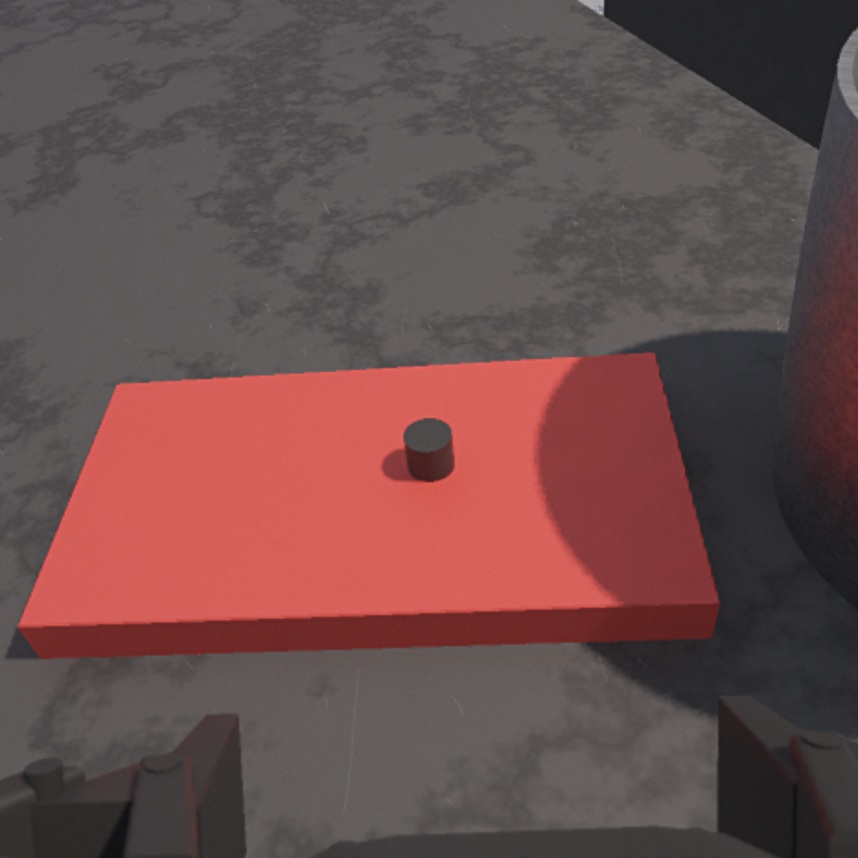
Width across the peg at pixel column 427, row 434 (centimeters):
1.3
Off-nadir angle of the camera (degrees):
47
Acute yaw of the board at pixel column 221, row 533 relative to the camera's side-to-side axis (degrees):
1
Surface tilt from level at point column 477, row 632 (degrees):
90
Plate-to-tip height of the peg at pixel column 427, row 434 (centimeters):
1.2
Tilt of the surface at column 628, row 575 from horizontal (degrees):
0
